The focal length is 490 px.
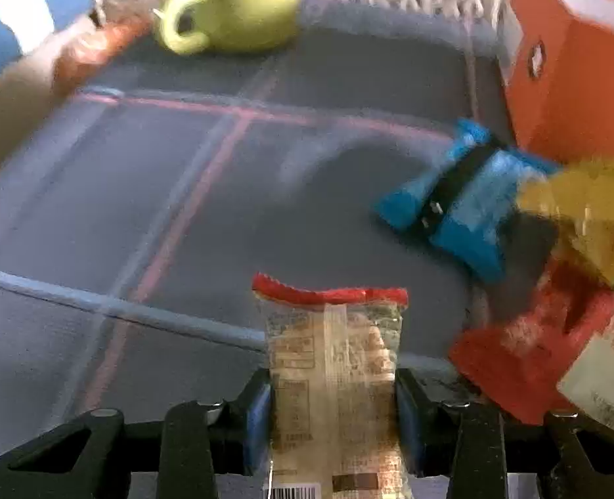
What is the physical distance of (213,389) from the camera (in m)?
0.177

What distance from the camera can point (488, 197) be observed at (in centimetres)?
22.4

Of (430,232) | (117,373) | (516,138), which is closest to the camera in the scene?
(117,373)

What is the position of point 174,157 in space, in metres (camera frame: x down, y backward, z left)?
(-0.053, -0.273, 0.077)

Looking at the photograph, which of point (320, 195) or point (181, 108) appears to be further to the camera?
point (181, 108)

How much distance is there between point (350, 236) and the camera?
23.5 centimetres

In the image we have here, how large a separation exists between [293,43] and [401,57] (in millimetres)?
90

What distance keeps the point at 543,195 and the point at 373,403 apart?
0.114m

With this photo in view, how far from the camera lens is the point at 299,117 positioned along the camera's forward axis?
30.5 cm

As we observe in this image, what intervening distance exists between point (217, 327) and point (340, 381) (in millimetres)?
83

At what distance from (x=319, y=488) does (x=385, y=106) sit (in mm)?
264

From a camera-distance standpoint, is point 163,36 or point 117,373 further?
point 163,36

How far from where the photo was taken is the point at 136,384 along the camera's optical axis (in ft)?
0.579

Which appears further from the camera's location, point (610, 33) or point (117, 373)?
point (610, 33)

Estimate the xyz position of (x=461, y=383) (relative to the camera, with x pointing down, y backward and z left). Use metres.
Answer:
(0.052, -0.181, -0.060)

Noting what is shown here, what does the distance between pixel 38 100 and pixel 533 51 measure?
771mm

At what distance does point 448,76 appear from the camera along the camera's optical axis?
1.186 ft

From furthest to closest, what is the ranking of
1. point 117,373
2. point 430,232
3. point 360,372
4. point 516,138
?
1. point 516,138
2. point 430,232
3. point 117,373
4. point 360,372

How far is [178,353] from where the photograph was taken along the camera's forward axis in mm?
187

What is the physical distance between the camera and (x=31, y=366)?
17.8 cm

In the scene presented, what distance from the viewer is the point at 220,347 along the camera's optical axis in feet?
0.623

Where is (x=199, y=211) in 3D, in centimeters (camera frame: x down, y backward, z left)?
(-1.9, -24.3, 5.4)

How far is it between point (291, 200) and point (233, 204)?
1.16 inches
